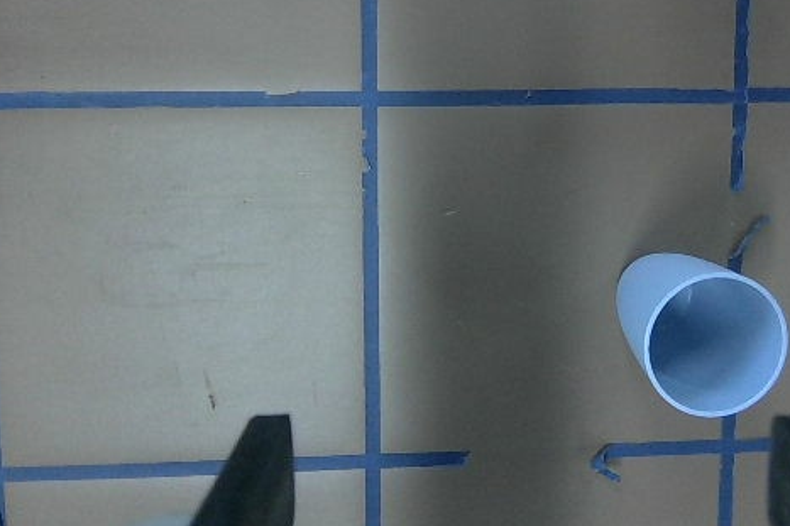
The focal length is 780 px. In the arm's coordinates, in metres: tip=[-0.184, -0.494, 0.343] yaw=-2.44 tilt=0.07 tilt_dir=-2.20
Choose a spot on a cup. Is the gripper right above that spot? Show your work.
Cup: at (706, 328)
Spot straight below the gripper: (445, 194)
Error right in the picture: about 0.164 m
Error up in the picture: about -0.085 m
Picture right, in the arm's axes = (cos(yaw), sin(yaw)) = (cos(-2.44), sin(-2.44)) = (-0.764, -0.645)
Picture up, in the arm's axes = (-sin(yaw), cos(yaw)) = (0.645, -0.764)
Move = error right * picture right + error up * picture up = 0.164 * (-0.764, -0.645) + (-0.085) * (0.645, -0.764) = (-0.180, -0.041) m
New position = tip + move = (-0.184, -0.494) + (-0.180, -0.041) = (-0.364, -0.535) m
Length of the move = sqrt((-0.180)^2 + (-0.041)^2) = 0.185 m
Lined up (within 0.02 m)? 0.185 >= 0.02, so no
